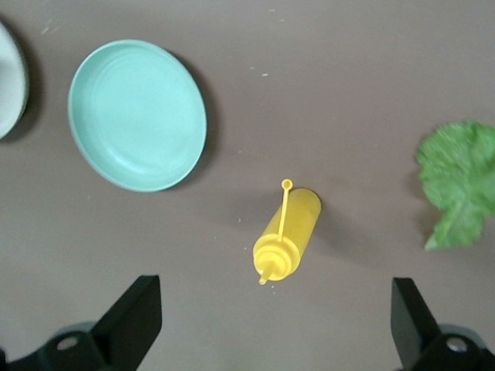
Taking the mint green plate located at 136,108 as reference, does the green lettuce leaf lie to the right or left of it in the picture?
right
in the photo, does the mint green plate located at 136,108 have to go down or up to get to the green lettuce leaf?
down
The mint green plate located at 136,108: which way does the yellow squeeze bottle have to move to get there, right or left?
left
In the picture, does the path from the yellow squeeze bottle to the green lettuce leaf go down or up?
up
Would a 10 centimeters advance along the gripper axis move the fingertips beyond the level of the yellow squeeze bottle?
nope
